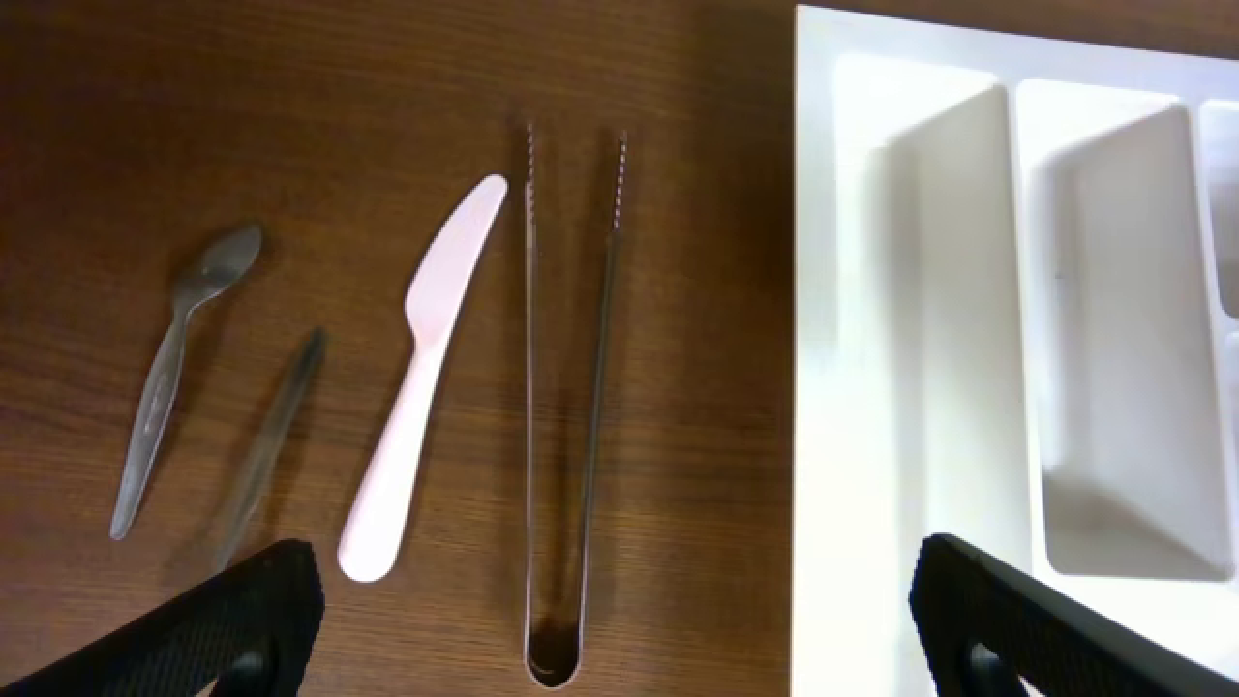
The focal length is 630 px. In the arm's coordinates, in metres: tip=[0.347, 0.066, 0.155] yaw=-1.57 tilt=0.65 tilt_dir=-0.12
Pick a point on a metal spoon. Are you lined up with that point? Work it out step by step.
Metal spoon: pixel (221, 268)
Going straight down, the gripper lands at: (579, 508)
Error right in the image: about -0.149 m
Error up in the image: about 0.094 m
Image right, in the arm's axes = (cos(yaw), sin(yaw)) = (cos(-1.57), sin(-1.57)) = (0.001, -1.000)
Image up, in the arm's axes = (-sin(yaw), cos(yaw)) = (1.000, 0.001)
Move = error right * image right + error up * image up = -0.149 * (0.001, -1.000) + 0.094 * (1.000, 0.001) = (0.094, 0.149) m
Goal = tip + move = (0.347, 0.066) + (0.094, 0.149) = (0.441, 0.215) m
Distance to move = sqrt(0.094^2 + 0.149^2) = 0.176 m
Lined up (within 0.02 m)? 0.176 >= 0.02, so no
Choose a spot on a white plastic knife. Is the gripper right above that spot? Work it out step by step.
White plastic knife: pixel (372, 539)
Going straight down, the gripper lands at: (579, 508)
Error right in the image: about -0.079 m
Error up in the image: about -0.012 m
Image right, in the arm's axes = (cos(yaw), sin(yaw)) = (cos(-1.57), sin(-1.57)) = (0.001, -1.000)
Image up, in the arm's axes = (-sin(yaw), cos(yaw)) = (1.000, 0.001)
Move = error right * image right + error up * image up = -0.079 * (0.001, -1.000) + (-0.012) * (1.000, 0.001) = (-0.012, 0.079) m
Goal = tip + move = (0.347, 0.066) + (-0.012, 0.079) = (0.335, 0.145) m
Distance to move = sqrt((-0.012)^2 + 0.079^2) = 0.080 m
Lined up (within 0.02 m)? 0.080 >= 0.02, so no
